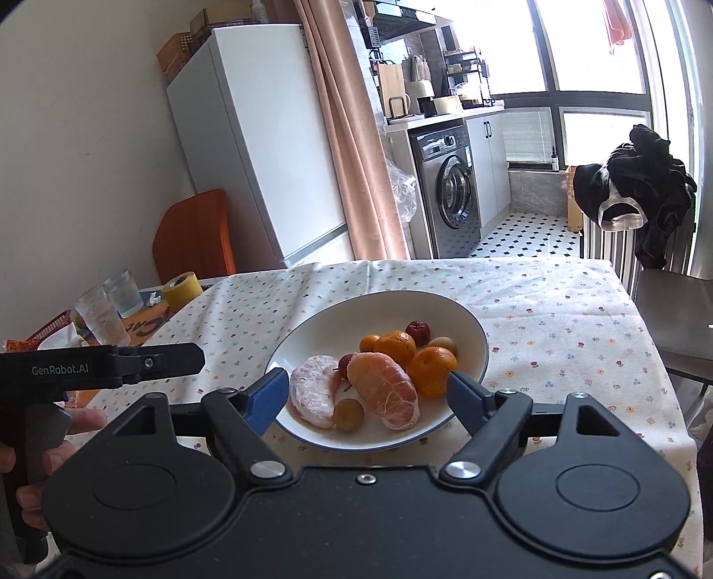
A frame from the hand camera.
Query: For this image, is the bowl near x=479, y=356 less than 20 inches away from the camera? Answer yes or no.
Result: yes
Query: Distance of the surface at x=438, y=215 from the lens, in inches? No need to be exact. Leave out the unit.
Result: 69
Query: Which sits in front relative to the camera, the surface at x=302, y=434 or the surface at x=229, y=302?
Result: surface at x=302, y=434
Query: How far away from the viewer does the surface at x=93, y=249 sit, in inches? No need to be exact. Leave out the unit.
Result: 39
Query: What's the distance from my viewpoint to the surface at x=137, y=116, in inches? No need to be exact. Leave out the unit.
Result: 40
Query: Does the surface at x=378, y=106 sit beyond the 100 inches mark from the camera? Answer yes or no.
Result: no
